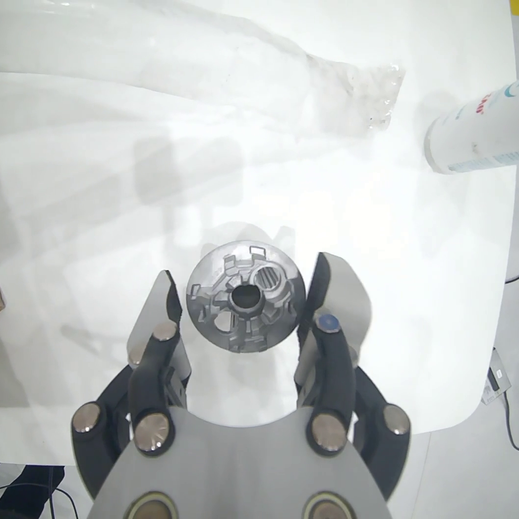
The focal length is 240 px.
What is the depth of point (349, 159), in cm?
15.0
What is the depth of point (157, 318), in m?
0.094
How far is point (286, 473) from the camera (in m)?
0.052
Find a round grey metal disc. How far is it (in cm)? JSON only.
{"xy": [244, 304], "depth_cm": 10.9}
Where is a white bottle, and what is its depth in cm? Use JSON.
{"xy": [494, 133], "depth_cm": 10.0}
